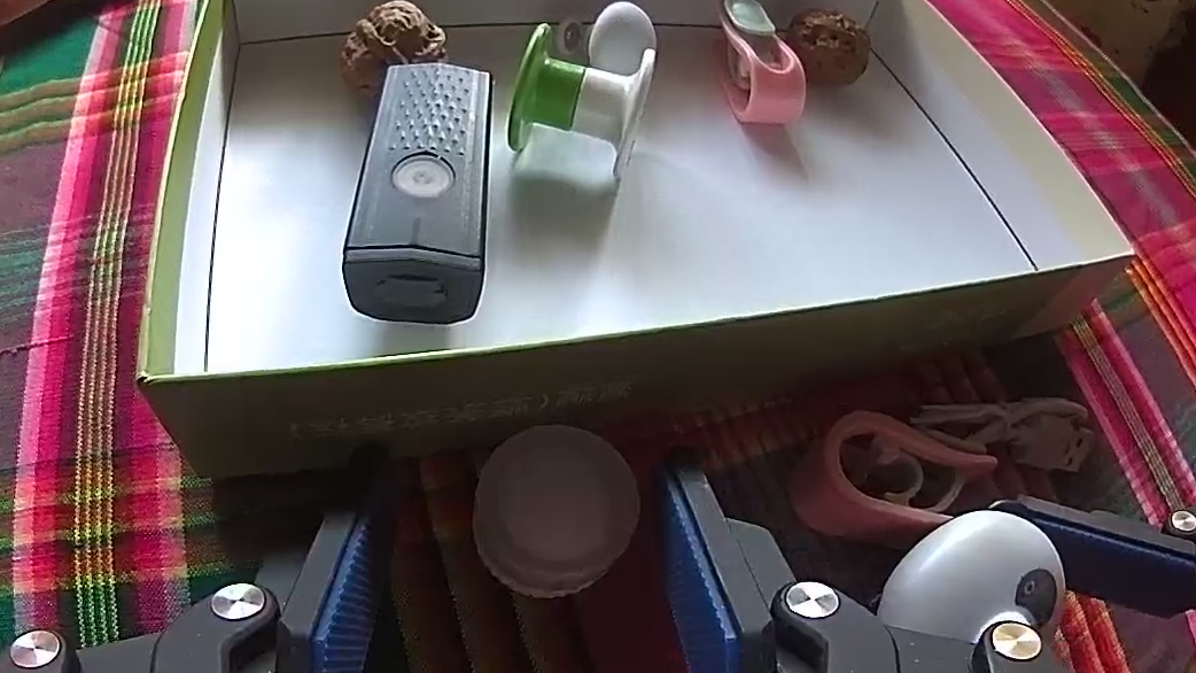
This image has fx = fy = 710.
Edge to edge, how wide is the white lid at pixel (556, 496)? 2.7 cm
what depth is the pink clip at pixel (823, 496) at 12.2 cm
